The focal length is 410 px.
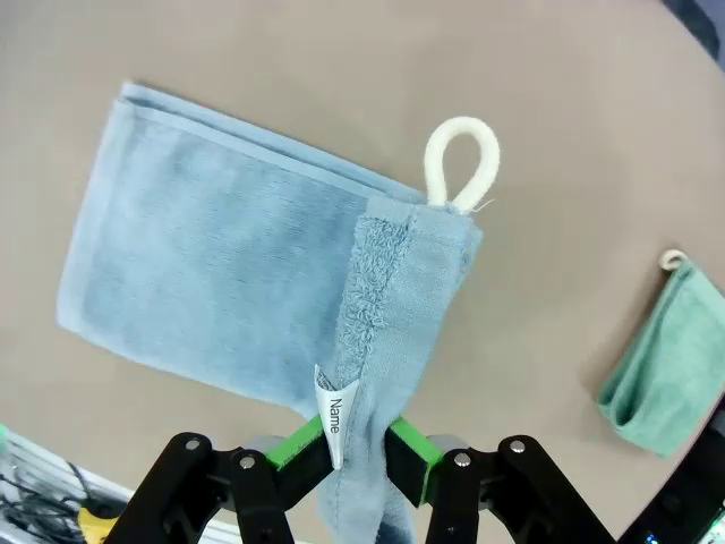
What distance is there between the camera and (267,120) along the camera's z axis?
226 mm

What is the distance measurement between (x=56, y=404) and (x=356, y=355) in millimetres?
306

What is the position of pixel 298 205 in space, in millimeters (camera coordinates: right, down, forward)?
(-39, -45, 242)

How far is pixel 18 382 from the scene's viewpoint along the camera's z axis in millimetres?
256

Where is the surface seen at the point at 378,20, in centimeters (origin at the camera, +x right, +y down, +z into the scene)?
(0.9, -15.7, 21.5)

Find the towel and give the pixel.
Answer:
(216, 272)

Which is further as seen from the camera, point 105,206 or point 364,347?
point 105,206

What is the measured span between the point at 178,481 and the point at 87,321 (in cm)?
22.5

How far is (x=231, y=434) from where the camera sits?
288 mm

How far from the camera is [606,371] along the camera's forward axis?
31.4 centimetres

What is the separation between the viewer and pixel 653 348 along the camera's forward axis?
0.285 metres

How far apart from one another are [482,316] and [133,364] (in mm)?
255

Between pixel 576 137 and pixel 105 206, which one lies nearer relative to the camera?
pixel 105 206

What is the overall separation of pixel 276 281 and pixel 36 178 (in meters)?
0.191

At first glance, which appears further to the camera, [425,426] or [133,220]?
[425,426]

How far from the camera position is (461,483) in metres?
0.089

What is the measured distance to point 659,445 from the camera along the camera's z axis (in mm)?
324

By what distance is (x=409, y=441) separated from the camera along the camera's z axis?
11.1cm
